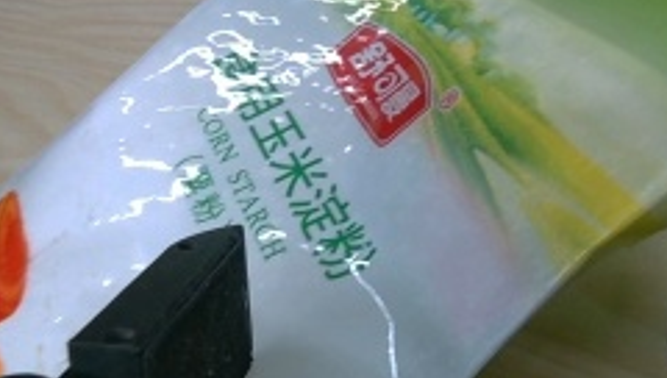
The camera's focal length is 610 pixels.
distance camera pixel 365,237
12.3 centimetres
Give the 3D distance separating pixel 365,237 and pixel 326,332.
2.1 centimetres
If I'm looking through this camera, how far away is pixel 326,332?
11.6 centimetres
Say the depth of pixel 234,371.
9.0 centimetres
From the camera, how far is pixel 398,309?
11.3 centimetres
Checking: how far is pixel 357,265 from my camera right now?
12.1 centimetres
